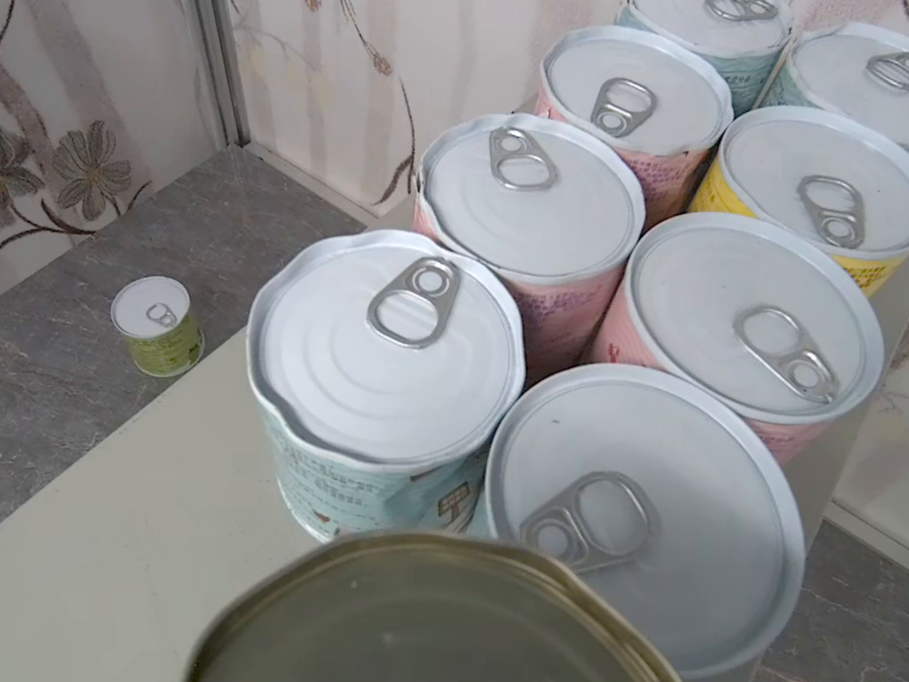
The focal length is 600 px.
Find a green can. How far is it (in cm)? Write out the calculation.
Location: (154, 322)
Edges: (126, 342), (191, 310)
Size in pixels = √((191 - 126)² + (342 - 310)²) = 72 px
Real size ≈ 6.8 cm
Depth = focal length · real size / size in pixels = 600 · 6.8 / 72 = 56.7 cm
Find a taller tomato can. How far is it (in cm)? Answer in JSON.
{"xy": [528, 196], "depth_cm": 19.9}
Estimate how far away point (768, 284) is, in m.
0.18
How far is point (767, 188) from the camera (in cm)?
21.0
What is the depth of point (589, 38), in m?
0.24
